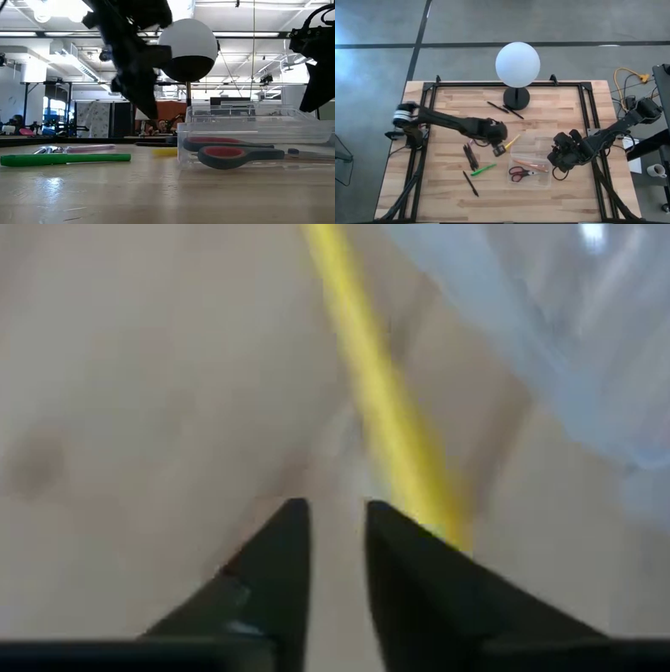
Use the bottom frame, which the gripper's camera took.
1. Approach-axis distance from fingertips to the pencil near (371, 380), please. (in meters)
0.072 m.
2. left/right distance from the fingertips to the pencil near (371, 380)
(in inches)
0.6 in to the right.
